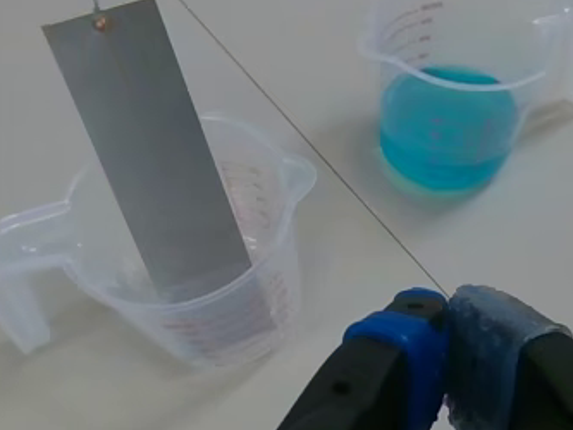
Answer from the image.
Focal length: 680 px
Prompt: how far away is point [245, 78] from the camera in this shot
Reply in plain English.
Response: The distance between the lens and point [245, 78] is 444 millimetres.

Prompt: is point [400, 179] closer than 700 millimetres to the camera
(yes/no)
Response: yes

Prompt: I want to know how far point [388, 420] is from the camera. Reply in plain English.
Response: Seen from the camera, point [388, 420] lies at a depth of 99 millimetres.

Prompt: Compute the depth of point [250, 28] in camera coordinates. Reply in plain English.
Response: The photo places point [250, 28] at a depth of 472 millimetres.

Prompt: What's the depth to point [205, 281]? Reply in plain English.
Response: The camera is separated from point [205, 281] by 316 millimetres.

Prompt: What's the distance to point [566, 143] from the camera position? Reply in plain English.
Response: The camera depth at point [566, 143] is 392 millimetres.

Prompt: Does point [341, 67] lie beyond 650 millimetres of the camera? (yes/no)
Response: no

